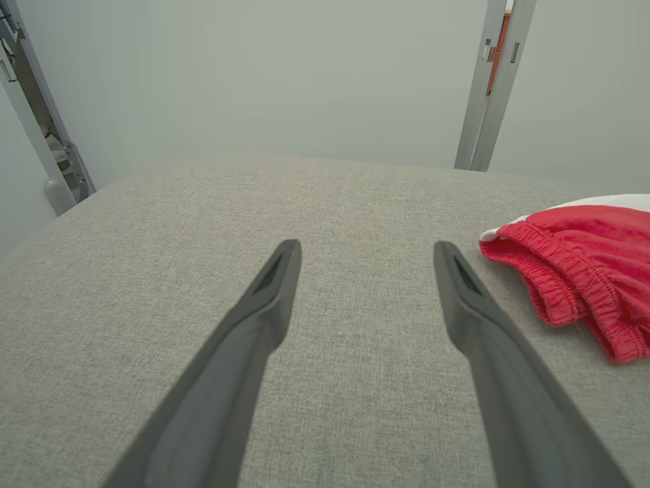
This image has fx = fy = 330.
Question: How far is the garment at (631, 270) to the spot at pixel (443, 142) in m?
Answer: 0.564

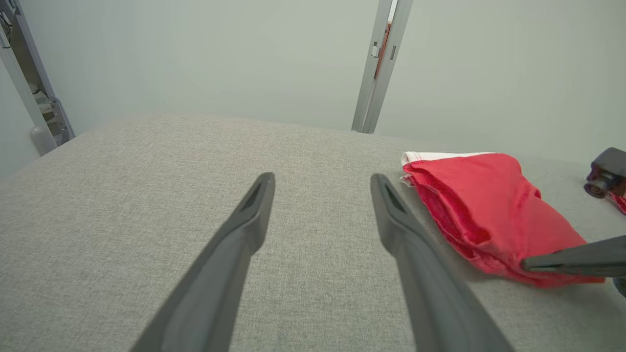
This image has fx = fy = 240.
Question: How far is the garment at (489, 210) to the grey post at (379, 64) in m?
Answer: 0.553

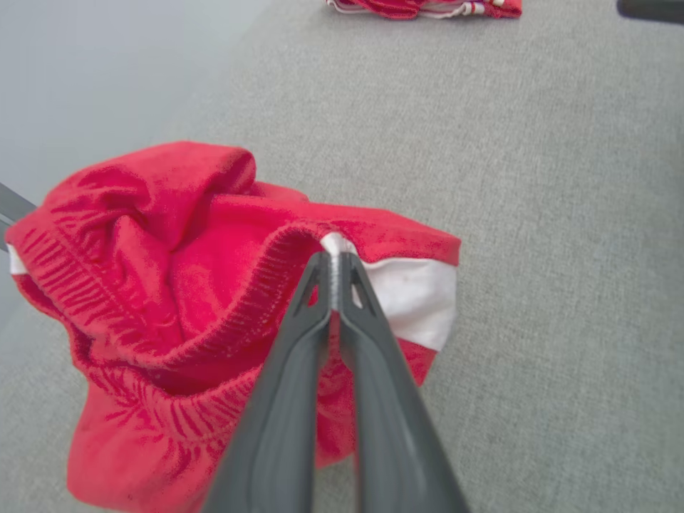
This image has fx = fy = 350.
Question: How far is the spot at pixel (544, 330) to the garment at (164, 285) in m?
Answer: 0.183

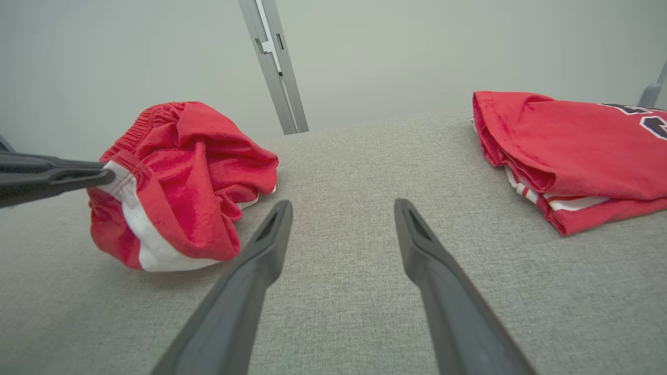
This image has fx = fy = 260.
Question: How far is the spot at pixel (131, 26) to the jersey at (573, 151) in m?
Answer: 0.906

